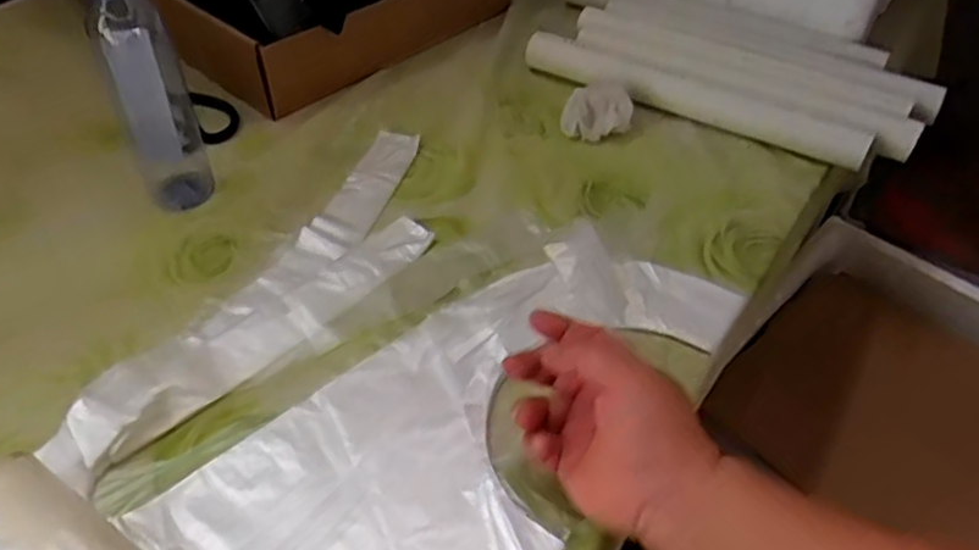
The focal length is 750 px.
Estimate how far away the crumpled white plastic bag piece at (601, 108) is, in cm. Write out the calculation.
Endpoints: (561, 113), (633, 113)
Physical span ≈ 7.1 cm
Span in pixels = 633 − 561 = 72 px
Depth = focal length × physical span / span in pixels = 750 × 7.1 / 72 = 74.0 cm
